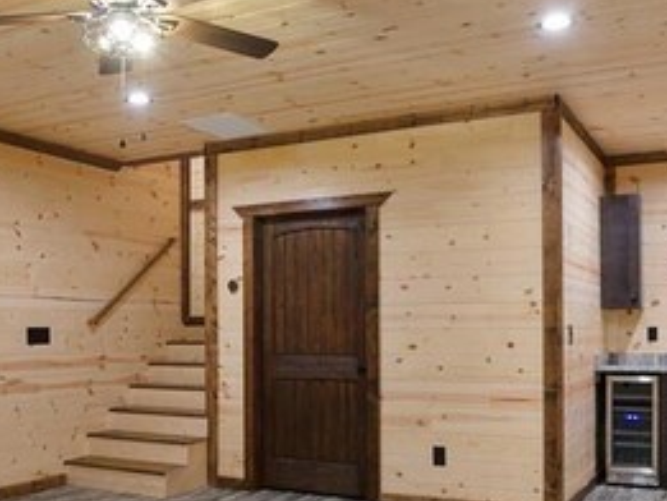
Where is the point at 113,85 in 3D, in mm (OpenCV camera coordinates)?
(-1358, -1002, 5170)

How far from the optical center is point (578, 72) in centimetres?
490

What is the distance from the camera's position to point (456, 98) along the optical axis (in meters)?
5.48

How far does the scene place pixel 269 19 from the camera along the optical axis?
13.3ft

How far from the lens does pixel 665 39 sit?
4325mm

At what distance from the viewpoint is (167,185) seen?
26.1 ft

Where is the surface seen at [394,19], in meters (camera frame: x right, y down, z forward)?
(0.29, -1.10, 4.08)

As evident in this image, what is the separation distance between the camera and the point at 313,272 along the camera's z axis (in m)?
6.20

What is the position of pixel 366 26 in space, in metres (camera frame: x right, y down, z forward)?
(0.16, -1.09, 4.18)

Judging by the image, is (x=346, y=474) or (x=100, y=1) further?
(x=346, y=474)

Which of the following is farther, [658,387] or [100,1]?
[658,387]

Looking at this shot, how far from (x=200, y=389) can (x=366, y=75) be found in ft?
10.4

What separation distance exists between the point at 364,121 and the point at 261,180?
0.96m

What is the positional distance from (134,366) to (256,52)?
4.53 meters

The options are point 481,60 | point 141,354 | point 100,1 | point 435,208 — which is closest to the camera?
point 100,1

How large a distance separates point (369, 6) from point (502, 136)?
77.0 inches

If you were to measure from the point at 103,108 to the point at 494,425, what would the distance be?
3374mm

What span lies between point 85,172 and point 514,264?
370 centimetres

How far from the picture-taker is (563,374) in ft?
17.6

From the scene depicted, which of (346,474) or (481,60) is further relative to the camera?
(346,474)

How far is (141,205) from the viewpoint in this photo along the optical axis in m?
7.59

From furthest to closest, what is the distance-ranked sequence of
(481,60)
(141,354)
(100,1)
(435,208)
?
(141,354) → (435,208) → (481,60) → (100,1)

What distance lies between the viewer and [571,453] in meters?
5.60
